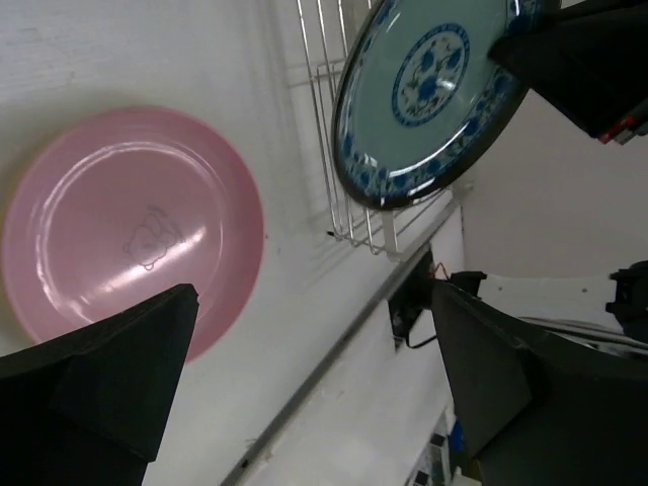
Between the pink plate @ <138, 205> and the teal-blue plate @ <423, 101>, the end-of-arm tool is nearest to the teal-blue plate.
